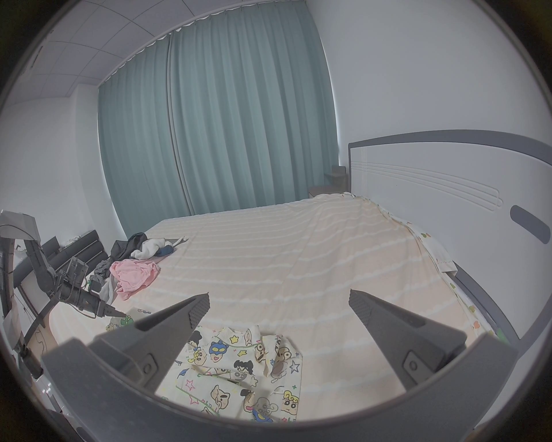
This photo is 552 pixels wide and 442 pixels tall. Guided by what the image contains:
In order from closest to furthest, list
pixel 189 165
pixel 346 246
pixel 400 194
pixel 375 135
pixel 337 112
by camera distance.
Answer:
pixel 346 246 → pixel 400 194 → pixel 375 135 → pixel 337 112 → pixel 189 165

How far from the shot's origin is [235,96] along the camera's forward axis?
117.5 centimetres

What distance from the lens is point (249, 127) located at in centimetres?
132.4

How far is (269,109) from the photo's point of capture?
49.45 inches

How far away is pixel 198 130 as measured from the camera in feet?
4.350

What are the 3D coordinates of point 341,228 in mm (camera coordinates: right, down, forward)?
(261, 30, 567)

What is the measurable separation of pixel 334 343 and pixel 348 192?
4.321 feet

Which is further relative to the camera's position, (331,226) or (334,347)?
(331,226)

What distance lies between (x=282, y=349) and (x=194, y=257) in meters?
0.606

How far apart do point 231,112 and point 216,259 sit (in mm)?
1407

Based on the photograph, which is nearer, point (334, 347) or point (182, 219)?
point (334, 347)

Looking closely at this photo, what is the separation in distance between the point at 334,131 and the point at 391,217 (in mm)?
1209

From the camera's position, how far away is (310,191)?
1.584m

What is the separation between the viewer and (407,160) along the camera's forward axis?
50.3 centimetres

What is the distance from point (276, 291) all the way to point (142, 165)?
2178 mm

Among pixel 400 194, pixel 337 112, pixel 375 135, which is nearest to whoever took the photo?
pixel 400 194

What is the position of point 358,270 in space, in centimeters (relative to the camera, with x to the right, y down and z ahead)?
(23.1, 13.8, 37.1)

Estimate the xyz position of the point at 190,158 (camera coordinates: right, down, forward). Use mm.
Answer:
(-960, -696, 1455)

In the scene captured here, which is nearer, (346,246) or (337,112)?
(346,246)

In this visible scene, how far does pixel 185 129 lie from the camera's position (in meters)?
1.291

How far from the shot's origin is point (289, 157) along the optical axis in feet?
4.722

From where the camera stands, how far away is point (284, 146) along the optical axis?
4.577 ft

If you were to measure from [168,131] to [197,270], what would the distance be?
1.661 meters
